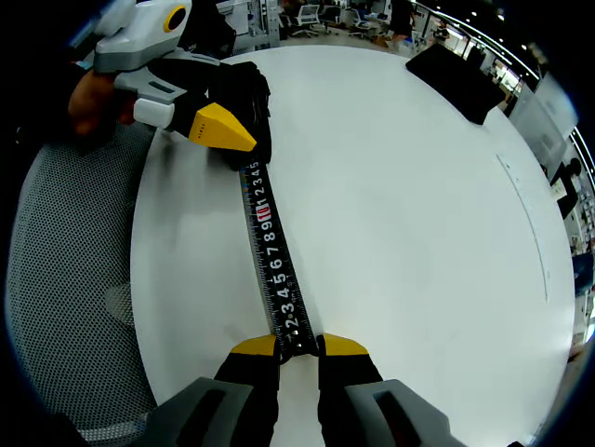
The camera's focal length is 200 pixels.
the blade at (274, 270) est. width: 2.3 centimeters
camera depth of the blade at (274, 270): 12.1 centimeters
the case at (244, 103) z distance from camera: 13.6 centimeters
